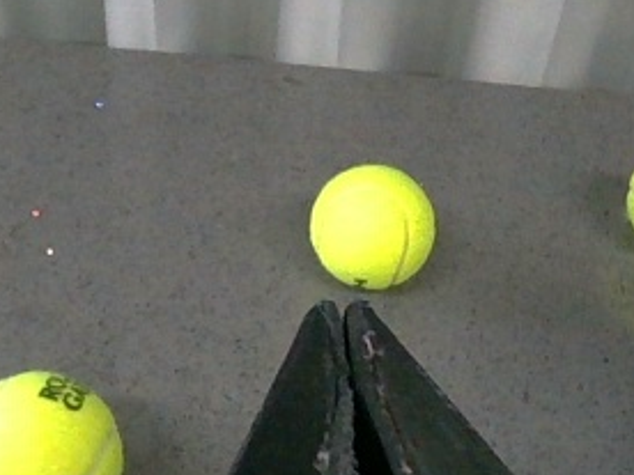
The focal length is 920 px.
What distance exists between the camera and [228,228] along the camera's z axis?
0.535 meters

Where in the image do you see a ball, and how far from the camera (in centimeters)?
[37,455], 33.7 centimeters

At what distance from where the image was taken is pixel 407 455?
0.076 m

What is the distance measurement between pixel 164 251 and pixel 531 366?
0.670 ft

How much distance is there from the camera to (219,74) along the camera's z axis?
0.675 m

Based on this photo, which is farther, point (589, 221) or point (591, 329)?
point (589, 221)

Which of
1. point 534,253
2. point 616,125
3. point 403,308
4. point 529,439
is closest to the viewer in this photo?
point 529,439

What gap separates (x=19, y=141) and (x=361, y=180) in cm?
24.1

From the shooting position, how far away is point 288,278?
50.7 cm

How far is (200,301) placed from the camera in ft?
1.598

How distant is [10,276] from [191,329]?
0.105 meters

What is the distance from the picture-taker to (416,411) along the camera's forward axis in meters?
0.082

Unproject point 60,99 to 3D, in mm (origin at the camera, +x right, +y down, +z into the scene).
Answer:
(-180, -97, 627)

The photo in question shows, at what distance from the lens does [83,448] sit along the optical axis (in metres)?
0.346

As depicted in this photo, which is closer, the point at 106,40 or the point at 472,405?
the point at 472,405

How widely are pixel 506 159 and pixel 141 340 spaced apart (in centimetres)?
28.9

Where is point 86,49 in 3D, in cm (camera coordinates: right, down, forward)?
(-17.8, -14.5, 68.6)

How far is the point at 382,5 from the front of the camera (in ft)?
2.174
